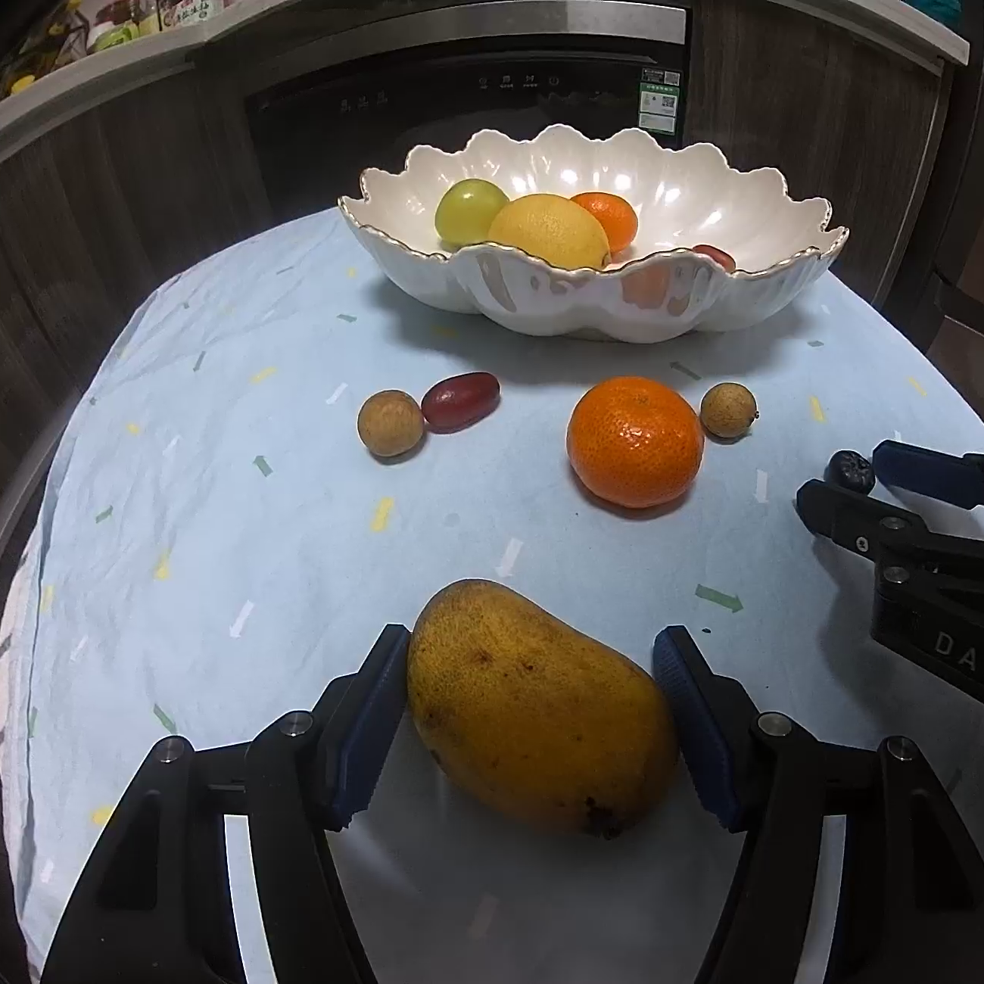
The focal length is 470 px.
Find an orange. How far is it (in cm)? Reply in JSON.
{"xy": [634, 442], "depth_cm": 13.5}
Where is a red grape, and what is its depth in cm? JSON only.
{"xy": [462, 401], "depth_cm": 17.4}
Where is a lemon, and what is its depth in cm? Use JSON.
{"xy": [549, 231], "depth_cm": 18.7}
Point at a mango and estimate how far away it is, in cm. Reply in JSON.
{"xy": [540, 708], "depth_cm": 8.9}
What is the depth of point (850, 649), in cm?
12.2
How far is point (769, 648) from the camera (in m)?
0.126
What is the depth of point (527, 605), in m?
0.114
